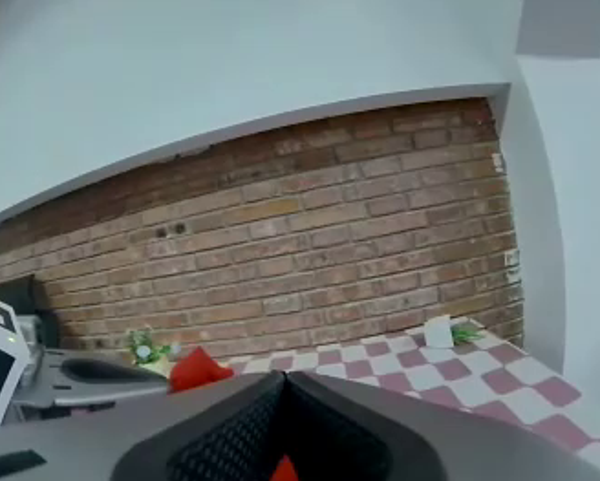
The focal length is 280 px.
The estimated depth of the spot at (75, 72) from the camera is 27.6 inches.
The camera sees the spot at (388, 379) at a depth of 22.5 inches.
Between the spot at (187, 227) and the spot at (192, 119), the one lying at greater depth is the spot at (187, 227).
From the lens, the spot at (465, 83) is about 25.1 inches away.
